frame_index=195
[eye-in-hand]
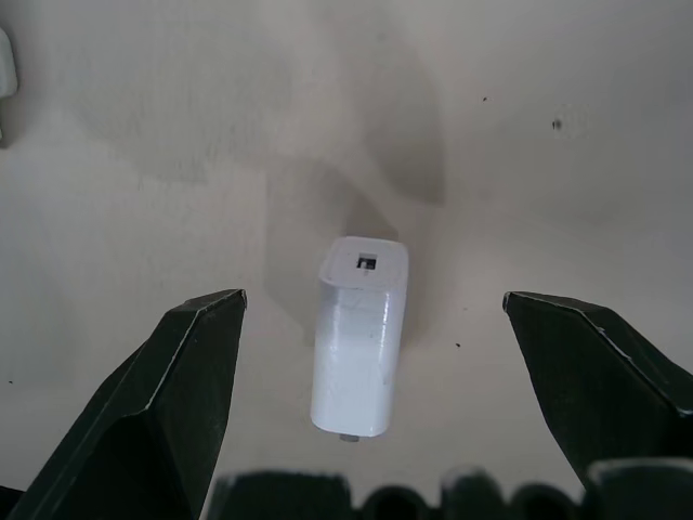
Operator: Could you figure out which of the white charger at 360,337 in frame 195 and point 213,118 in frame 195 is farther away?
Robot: Point 213,118 in frame 195 is further away.
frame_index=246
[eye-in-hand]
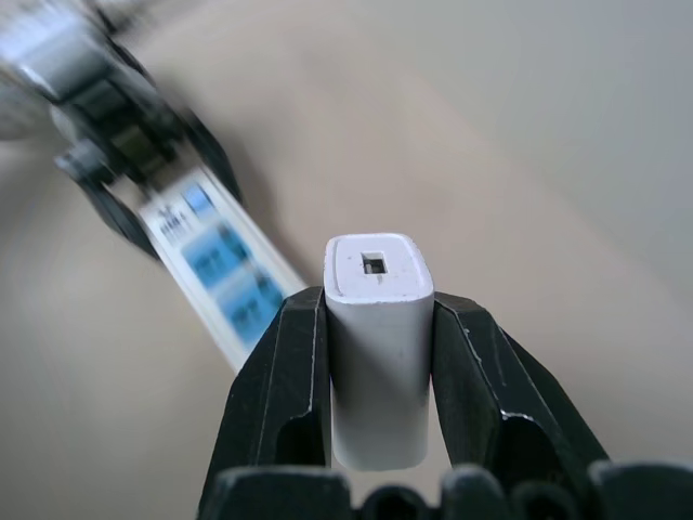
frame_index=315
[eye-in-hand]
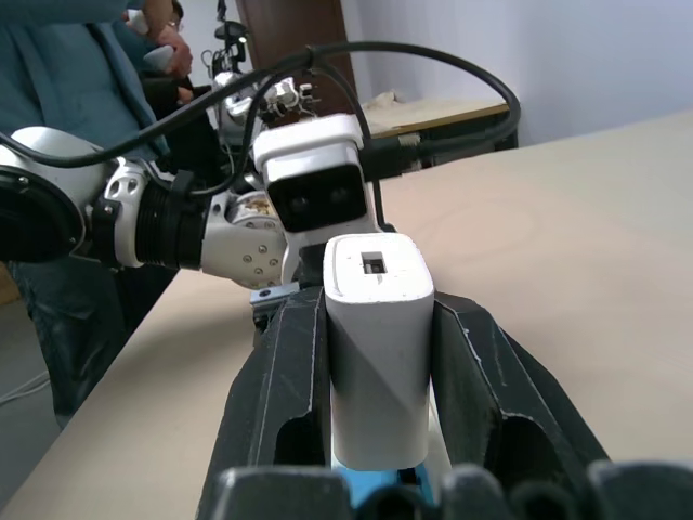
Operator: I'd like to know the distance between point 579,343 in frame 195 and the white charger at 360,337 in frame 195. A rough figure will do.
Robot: Roughly 6 centimeters.
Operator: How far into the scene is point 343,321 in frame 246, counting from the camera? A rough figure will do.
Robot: About 8 centimeters.
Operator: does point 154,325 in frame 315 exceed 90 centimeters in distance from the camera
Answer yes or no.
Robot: No.
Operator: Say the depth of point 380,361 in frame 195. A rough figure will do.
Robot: 12 centimeters, roughly.
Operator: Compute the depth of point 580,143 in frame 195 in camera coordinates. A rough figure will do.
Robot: Maybe 13 centimeters.
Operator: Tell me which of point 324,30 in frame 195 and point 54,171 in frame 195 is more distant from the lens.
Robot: That's point 54,171 in frame 195.
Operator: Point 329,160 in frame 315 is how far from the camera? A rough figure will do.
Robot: I'd estimate 18 centimeters.
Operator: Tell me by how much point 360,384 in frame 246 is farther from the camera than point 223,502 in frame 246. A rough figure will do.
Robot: Point 360,384 in frame 246 sits 4 centimeters further back.
